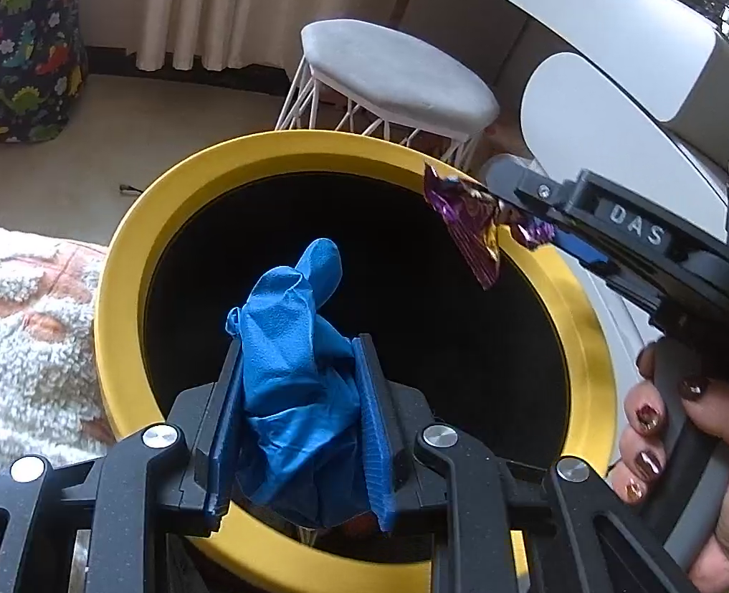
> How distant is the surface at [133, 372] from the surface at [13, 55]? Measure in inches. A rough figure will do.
37 inches
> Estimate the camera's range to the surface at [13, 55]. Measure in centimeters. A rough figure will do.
60 centimeters
